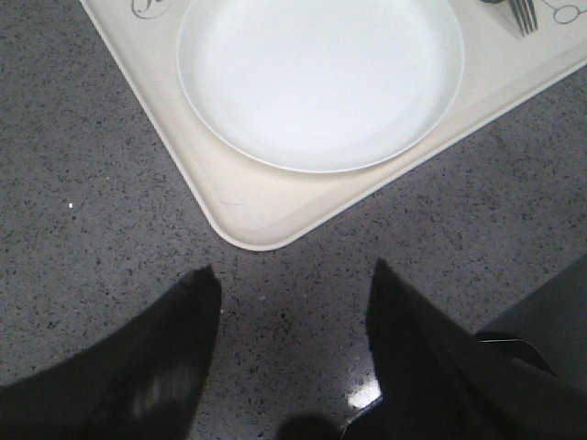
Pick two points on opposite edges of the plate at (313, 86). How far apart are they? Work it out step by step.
Actual span: about 17.6 cm
Edge pixels: (182, 86), (459, 86)
Span in pixels = 459 - 182 = 277 px
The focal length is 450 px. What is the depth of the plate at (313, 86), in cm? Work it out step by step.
Distance from the camera = focal length * actual span / span in pixels = 450 * 17.6 / 277 = 28.6 cm
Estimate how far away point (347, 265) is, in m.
0.26
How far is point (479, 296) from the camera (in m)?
0.25
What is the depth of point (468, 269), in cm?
25.9
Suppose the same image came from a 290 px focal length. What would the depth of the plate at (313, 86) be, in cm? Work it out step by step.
Distance from the camera = focal length * actual span / span in pixels = 290 * 17.6 / 277 = 18.4 cm
